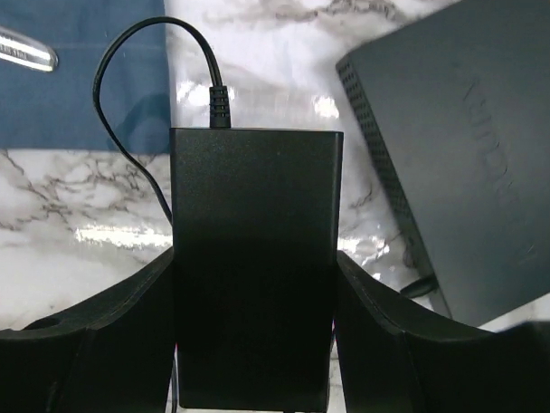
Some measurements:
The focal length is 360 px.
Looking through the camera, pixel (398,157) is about 0.17 m away.
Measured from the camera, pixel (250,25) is 0.18 m away.
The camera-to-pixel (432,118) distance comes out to 0.17 m.
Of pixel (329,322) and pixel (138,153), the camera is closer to pixel (329,322).
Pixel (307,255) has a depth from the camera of 0.12 m.
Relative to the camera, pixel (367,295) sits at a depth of 0.09 m.
